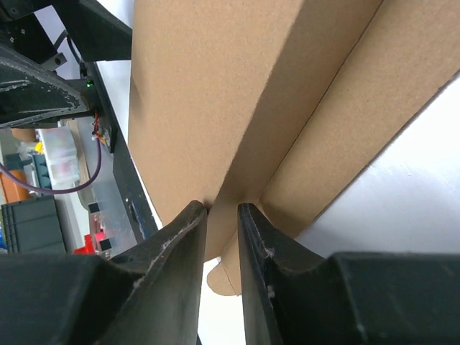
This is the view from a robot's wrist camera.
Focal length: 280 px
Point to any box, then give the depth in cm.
x=215, y=93, 12 centimeters

